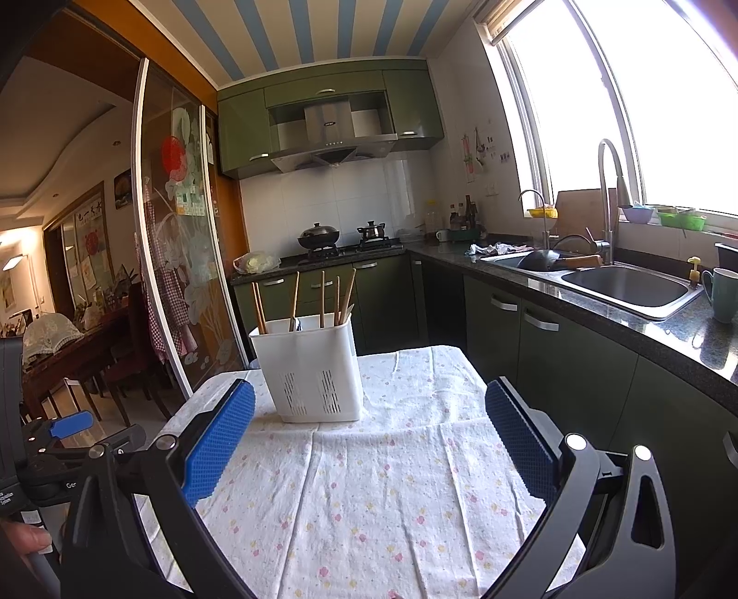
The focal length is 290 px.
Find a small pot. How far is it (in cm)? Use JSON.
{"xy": [321, 236], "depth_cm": 202.4}
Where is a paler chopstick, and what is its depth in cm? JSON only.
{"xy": [344, 317], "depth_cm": 36.3}
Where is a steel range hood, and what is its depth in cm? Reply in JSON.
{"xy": [334, 144], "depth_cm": 180.5}
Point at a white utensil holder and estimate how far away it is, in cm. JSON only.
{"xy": [308, 367], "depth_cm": 38.3}
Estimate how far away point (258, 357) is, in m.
0.386
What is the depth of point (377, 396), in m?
0.468
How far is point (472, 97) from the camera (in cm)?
143.4
